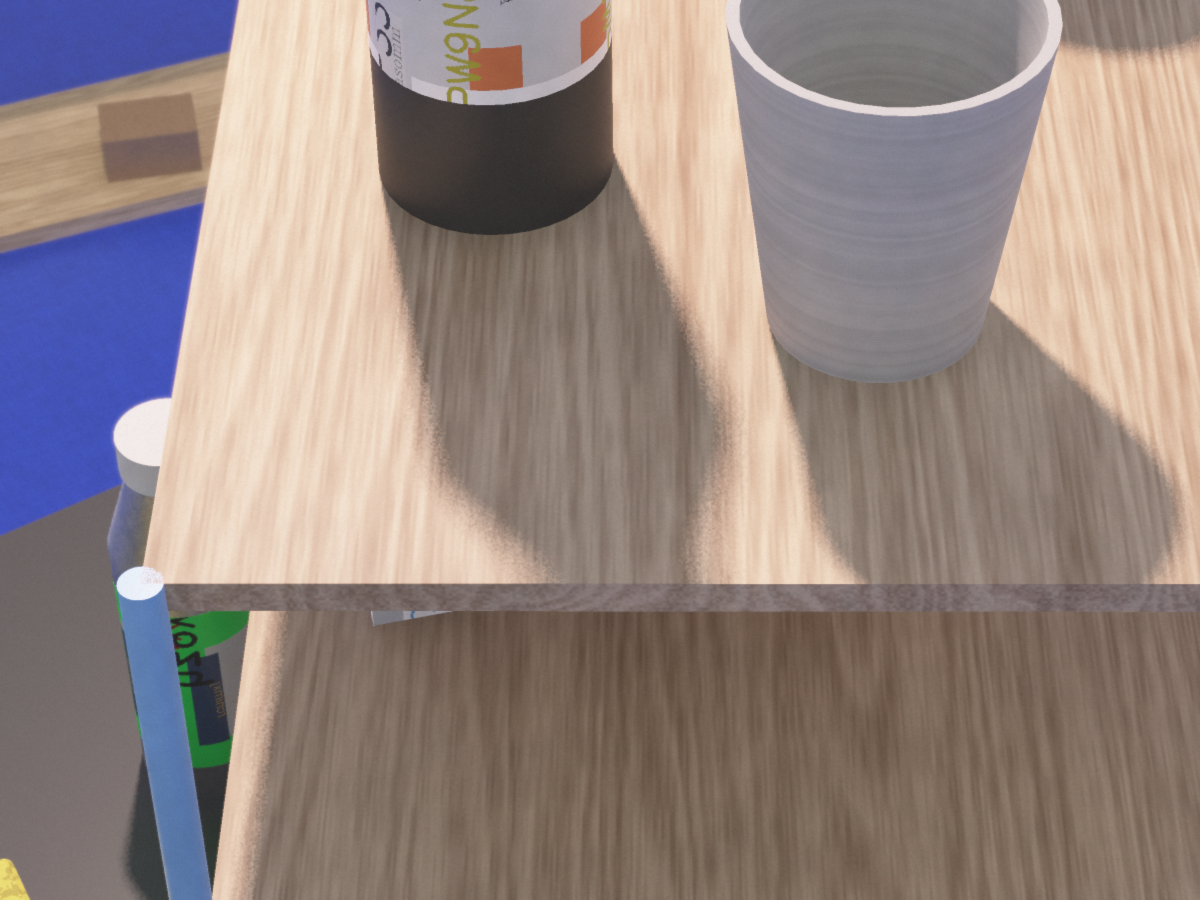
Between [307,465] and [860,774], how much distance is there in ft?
0.638

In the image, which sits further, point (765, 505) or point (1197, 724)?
point (1197, 724)

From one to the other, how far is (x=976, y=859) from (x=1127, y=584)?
0.144 meters

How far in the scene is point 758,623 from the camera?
86.4 cm

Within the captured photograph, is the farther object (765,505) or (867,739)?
(867,739)

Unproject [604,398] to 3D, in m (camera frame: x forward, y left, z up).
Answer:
(0.727, -0.001, 0.012)

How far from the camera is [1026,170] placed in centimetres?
78.9

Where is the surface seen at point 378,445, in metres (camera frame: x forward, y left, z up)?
(0.716, 0.051, 0.001)

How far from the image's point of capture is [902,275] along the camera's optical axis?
701mm

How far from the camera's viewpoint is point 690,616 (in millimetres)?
867

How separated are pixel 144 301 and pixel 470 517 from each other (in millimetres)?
1949

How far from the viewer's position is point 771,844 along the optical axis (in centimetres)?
80.6

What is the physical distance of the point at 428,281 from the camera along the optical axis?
29.89 inches

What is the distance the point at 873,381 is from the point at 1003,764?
0.145 meters

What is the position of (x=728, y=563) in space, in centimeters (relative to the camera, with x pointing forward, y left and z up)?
(68.7, -2.8, -2.5)

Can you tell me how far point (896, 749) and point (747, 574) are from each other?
0.530ft

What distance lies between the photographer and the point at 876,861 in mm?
802

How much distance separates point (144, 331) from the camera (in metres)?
2.582

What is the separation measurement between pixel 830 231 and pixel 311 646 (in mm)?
235

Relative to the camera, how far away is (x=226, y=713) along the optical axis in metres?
0.989
